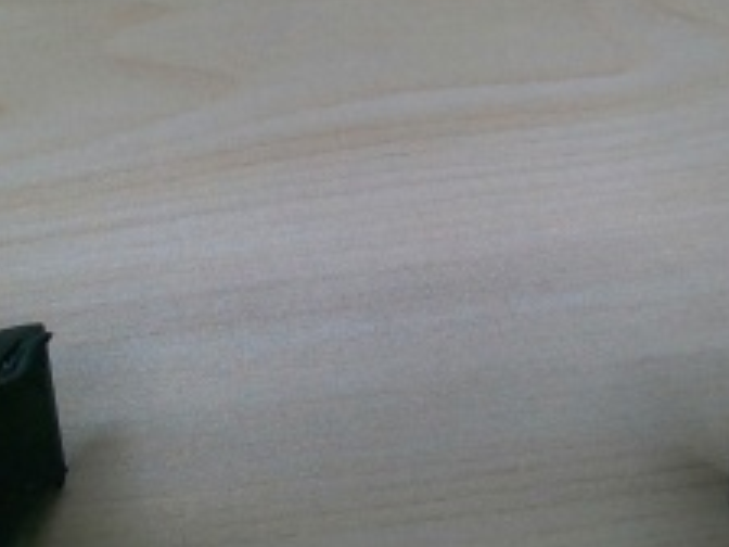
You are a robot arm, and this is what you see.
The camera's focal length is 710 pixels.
**Question:** camera to the spot at pixel (66, 232) distance pls
**Answer:** 5 in

**Question:** What's farther from the viewpoint: the spot at pixel (148, 454) or the spot at pixel (281, 30)?
**Answer:** The spot at pixel (281, 30)

**Question:** the depth at the spot at pixel (170, 17)?
**Answer:** 6 in

**Question:** the depth at the spot at pixel (317, 340)?
**Answer:** 4 in

**Question:** Distance from camera to the spot at pixel (8, 1): does it exceed 7.4 in? Answer yes or no.
**Answer:** No

